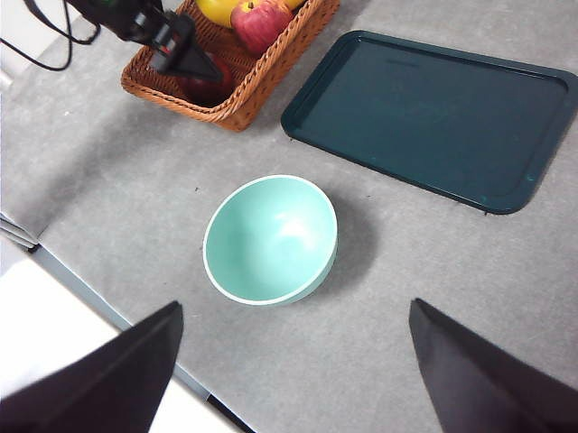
Prompt: Please tell me the depth of the spot at pixel x=188, y=93 as seen from the camera. (in cm) Digits only.
Response: 48.6

Prompt: Please tell me the depth of the green bowl located at x=270, y=239 as seen from the camera. (in cm) Digits only.
Response: 39.6

Prompt: Please tell me the depth of the spot at pixel x=198, y=89 as seen from the camera. (in cm) Digits only.
Response: 47.3

